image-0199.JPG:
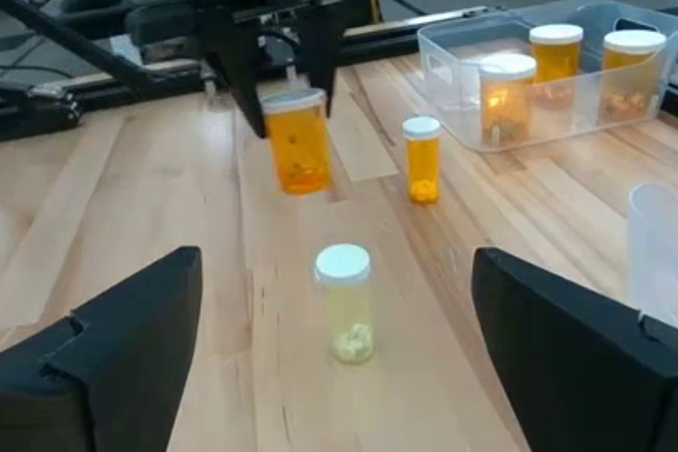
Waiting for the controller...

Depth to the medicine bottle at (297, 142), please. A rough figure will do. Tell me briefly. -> Approximately 15 in.
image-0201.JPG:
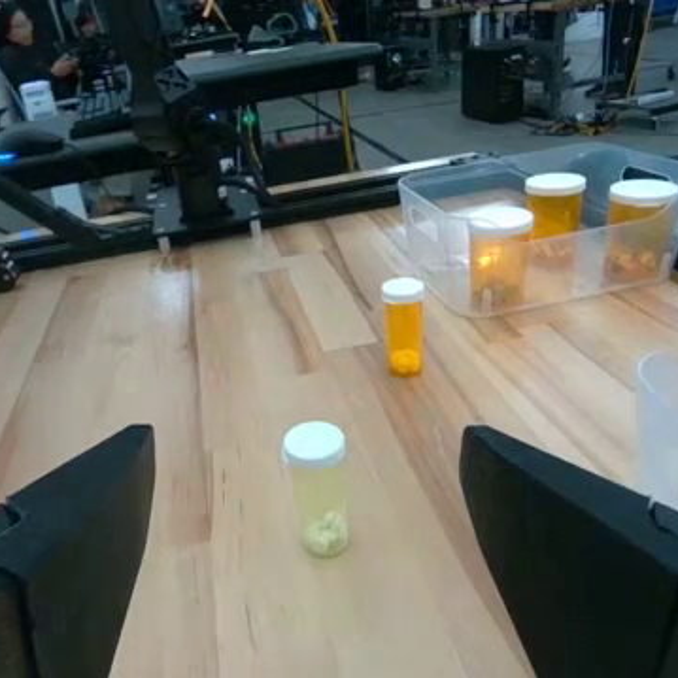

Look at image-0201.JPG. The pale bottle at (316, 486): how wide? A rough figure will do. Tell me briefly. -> It measures about 1 in.
